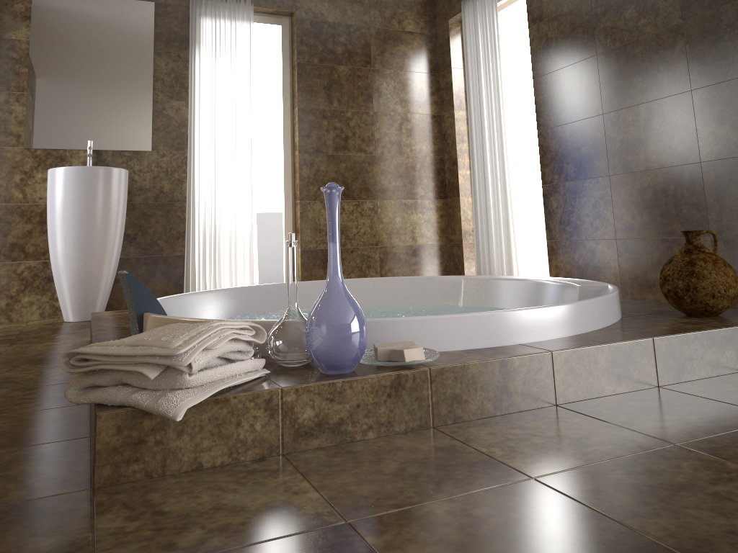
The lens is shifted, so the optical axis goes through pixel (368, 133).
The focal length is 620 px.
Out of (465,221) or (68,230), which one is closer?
(68,230)

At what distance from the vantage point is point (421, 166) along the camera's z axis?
5.10 meters

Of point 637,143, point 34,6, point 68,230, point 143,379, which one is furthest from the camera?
point 34,6

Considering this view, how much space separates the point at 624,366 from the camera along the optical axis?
1574 mm

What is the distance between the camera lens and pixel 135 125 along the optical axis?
4.25 meters

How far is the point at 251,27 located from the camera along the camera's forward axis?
186 inches

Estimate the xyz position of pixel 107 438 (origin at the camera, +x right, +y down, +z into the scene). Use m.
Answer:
(-0.46, 0.53, 1.09)

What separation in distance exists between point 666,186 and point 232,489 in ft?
9.15

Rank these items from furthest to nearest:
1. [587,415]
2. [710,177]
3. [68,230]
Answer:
1. [68,230]
2. [710,177]
3. [587,415]

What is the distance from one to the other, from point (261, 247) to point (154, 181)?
9.73 feet

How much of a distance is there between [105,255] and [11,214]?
713mm

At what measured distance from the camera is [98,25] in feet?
14.0

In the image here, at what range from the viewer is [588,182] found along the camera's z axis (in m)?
3.69

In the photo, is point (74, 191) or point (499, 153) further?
point (499, 153)

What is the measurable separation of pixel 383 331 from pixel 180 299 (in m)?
1.36

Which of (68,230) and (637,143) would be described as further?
(68,230)

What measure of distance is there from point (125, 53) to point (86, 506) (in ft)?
12.2

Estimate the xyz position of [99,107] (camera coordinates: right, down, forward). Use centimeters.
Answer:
(-180, -17, 417)

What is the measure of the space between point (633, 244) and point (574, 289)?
119 centimetres

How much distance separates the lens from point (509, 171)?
434cm

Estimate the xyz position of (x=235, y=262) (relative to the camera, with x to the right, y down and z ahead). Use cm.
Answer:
(-93, 90, 432)

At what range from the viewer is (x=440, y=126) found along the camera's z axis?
5246 millimetres

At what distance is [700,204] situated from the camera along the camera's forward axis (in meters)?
3.01
